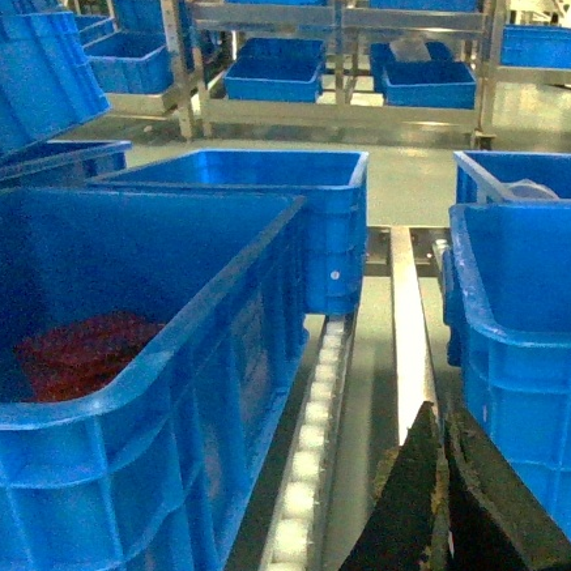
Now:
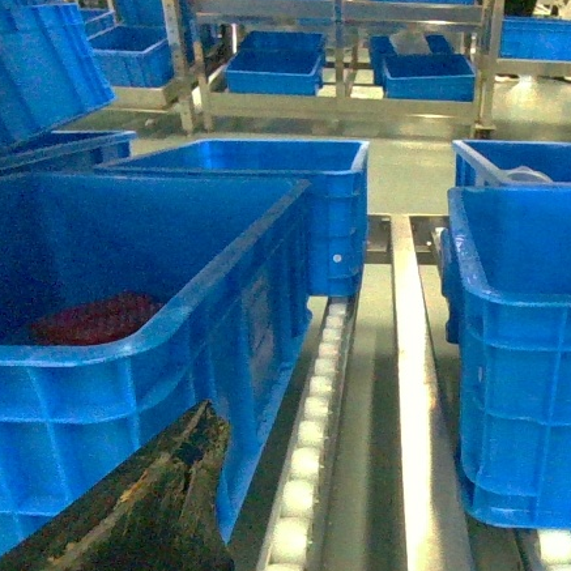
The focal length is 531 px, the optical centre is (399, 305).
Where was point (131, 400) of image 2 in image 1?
[101, 461]
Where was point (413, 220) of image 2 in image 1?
[413, 231]
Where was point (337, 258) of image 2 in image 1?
[335, 275]
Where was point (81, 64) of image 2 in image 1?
[75, 74]
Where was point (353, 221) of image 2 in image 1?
[351, 236]
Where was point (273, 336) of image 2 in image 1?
[267, 360]
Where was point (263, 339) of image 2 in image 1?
[256, 363]
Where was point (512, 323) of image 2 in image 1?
[520, 364]
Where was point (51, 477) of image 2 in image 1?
[14, 543]
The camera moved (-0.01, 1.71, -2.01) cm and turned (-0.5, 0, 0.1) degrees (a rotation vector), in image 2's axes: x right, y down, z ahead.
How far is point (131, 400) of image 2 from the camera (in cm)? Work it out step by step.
Same point in image 1: (101, 461)
Lens distortion: small
With the camera's turn undone = (101, 461) rotated by (0.5, 0, -0.1) degrees = (102, 456)
Disparity in y = 456 - 400 = 56 px
Pixels from centre = 456 - 305 = 151 px
Depth = (focal length * move down - pixels from centre * move ahead) / disparity = (531 * 1.71 - 151 * (-2.01)) / 56 = (908.01 - (-303.51)) / 56 = 1211.52 / 56 = 21.6 cm
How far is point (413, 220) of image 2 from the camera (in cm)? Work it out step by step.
Same point in image 1: (413, 231)
Lens distortion: small
With the camera's turn undone = (413, 231) rotated by (0.5, 0, -0.1) degrees = (413, 226)
Disparity in y = 226 - 220 = 6 px, too small to triangulate
Depth by eye ~ 105.2 cm
